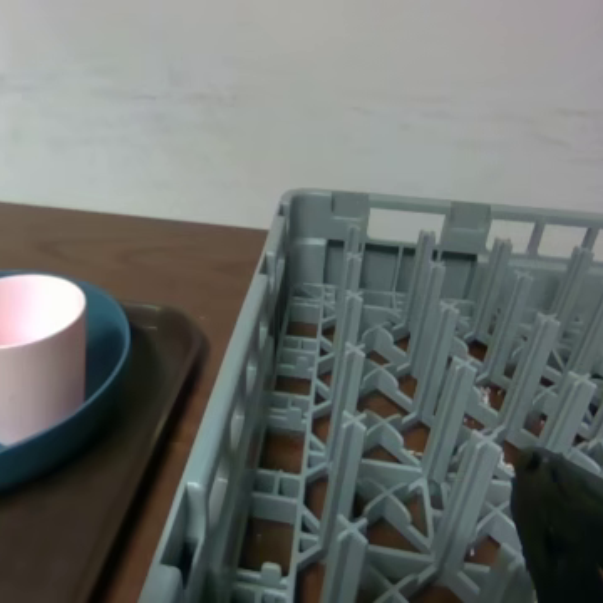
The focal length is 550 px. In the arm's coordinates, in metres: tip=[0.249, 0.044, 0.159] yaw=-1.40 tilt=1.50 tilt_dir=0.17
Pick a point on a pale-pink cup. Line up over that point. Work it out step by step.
Pale-pink cup: at (10, 324)
Going straight down, the gripper lands: below the picture
Gap right in the picture ≈ -0.133 m
Gap up in the picture ≈ 0.211 m
Picture right, in the arm's axes = (cos(yaw), sin(yaw)) = (cos(-1.40), sin(-1.40)) = (0.170, -0.985)
Picture up, in the arm's axes = (-sin(yaw), cos(yaw)) = (0.985, 0.170)
Move = gap right × picture right + gap up × picture up = -0.133 × (0.170, -0.985) + 0.211 × (0.985, 0.170) = (0.185, 0.167) m
Target = tip + move = (0.249, 0.044) + (0.185, 0.167) = (0.434, 0.211) m
Length of the move = √(0.185² + 0.167²) = 0.249 m
Lined up to begin with (within 0.02 m)? 0.249 ≥ 0.02, so no
